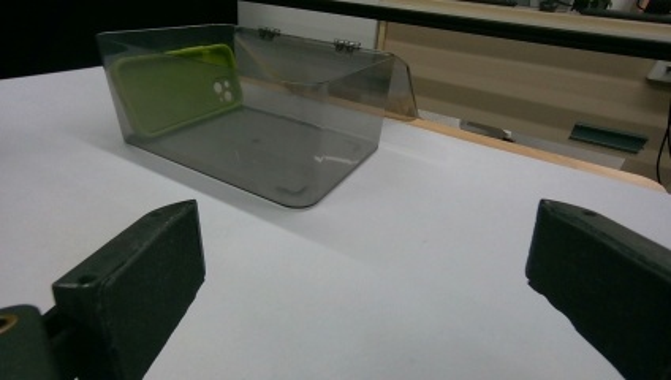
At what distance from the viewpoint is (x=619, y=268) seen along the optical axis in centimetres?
6.8

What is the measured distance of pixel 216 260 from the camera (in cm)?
21.7

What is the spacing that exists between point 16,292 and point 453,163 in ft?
1.18

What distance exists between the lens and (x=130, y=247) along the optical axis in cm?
6.7

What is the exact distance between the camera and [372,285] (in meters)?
0.21

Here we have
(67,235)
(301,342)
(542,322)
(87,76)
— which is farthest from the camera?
(87,76)

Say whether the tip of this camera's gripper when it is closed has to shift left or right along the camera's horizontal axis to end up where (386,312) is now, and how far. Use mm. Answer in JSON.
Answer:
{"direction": "right", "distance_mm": 21}

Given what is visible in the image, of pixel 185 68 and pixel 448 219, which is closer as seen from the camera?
pixel 185 68

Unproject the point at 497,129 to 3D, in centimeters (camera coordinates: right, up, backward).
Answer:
(69.1, 26.1, -144.5)

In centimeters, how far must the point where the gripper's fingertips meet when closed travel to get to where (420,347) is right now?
10.3

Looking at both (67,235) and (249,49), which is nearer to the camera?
(67,235)

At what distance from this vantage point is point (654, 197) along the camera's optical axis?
339 mm

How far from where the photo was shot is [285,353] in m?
0.17

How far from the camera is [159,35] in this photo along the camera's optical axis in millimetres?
345

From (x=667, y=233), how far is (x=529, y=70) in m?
1.13

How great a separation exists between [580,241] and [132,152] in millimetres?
354

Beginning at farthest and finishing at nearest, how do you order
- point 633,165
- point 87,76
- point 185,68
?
point 633,165, point 87,76, point 185,68

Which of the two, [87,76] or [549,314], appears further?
[87,76]

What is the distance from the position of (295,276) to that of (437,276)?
0.09m

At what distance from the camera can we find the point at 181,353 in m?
0.16

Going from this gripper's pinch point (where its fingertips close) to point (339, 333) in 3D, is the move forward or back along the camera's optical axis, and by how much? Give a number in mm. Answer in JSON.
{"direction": "forward", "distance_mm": 67}

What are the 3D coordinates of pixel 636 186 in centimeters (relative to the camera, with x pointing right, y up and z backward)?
(31.4, 0.5, -35.4)

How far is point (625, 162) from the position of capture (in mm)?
1218

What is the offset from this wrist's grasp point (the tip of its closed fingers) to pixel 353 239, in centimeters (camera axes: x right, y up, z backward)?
(0.5, -2.7, -13.3)

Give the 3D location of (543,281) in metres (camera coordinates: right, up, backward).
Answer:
(0.055, -0.024, -0.089)

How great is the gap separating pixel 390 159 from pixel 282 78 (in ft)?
0.55

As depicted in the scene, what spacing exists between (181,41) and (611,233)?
16.09 inches
